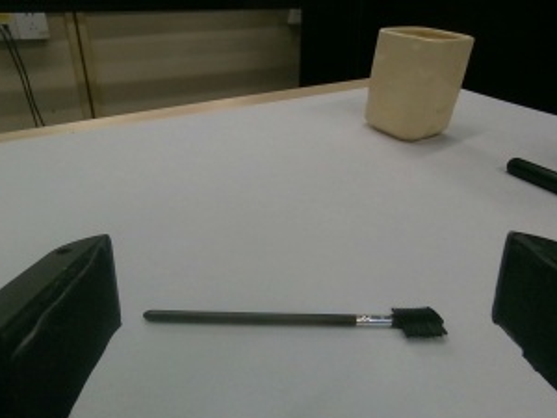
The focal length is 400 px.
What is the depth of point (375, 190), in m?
0.36
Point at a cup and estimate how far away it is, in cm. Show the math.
Location: (422, 54)
Opposite edges: (372, 74), (457, 92)
Span in the image = √((457 − 372)² + (92 − 74)²) = 87 px
Physical span ≈ 9.5 cm
Distance = focal length × physical span / span in the image = 400 × 9.5 / 87 = 43.7 cm
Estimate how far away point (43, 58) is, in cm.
129.9
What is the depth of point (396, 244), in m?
0.29
